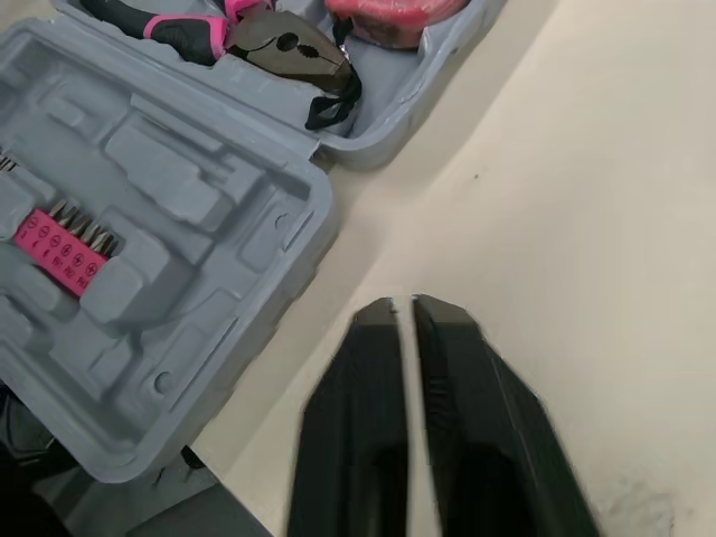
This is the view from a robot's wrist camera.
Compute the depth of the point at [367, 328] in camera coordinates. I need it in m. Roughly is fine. Roughly 0.08 m.
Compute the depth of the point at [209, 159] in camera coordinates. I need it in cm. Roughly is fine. That's 17 cm.
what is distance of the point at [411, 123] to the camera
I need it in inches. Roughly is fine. 6 in.
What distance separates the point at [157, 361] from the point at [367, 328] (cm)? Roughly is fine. approx 10 cm
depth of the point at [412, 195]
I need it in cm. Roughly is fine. The point at [412, 195] sits about 17 cm away.
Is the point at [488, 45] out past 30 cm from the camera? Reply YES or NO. NO
